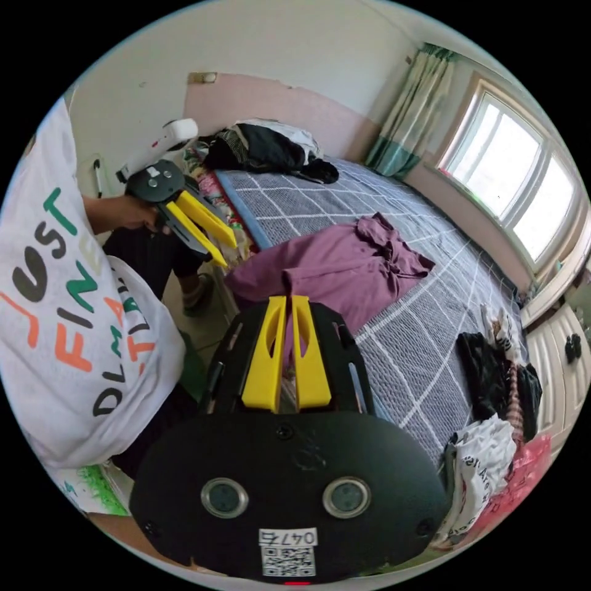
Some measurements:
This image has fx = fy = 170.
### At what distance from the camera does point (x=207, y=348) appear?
72.3 centimeters.

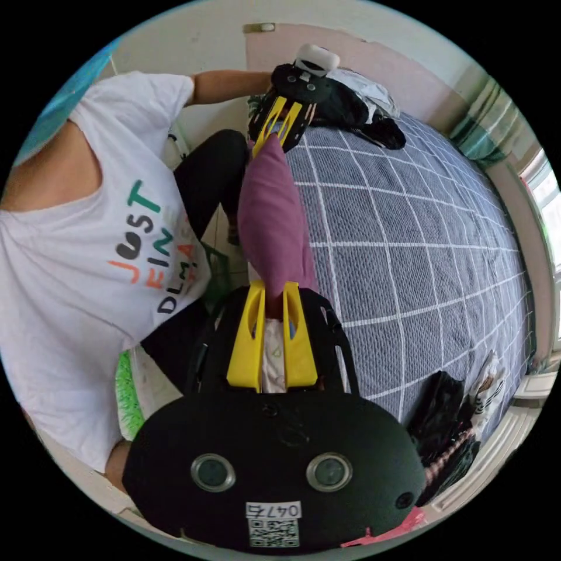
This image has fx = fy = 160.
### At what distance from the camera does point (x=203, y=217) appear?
50.5 centimeters.

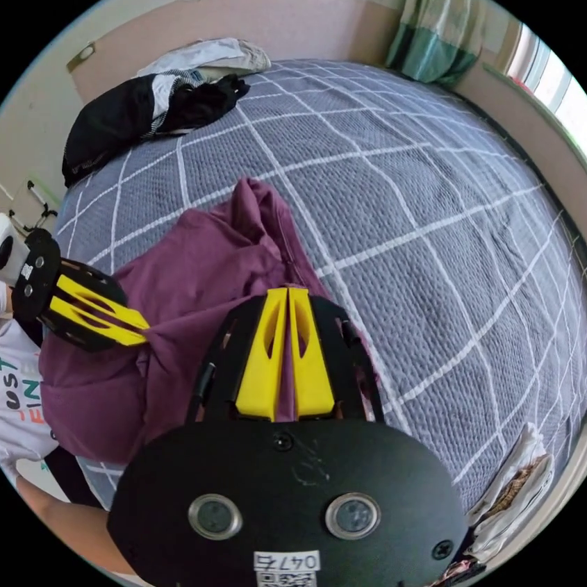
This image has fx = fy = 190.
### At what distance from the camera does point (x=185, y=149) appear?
32.6 centimeters.

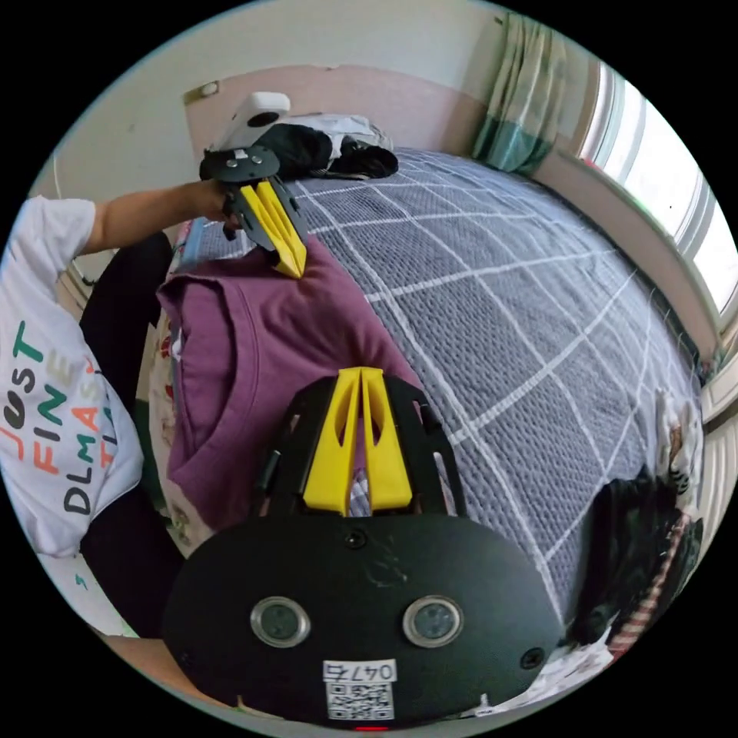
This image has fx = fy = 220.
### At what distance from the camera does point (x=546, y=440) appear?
20.6 centimeters.

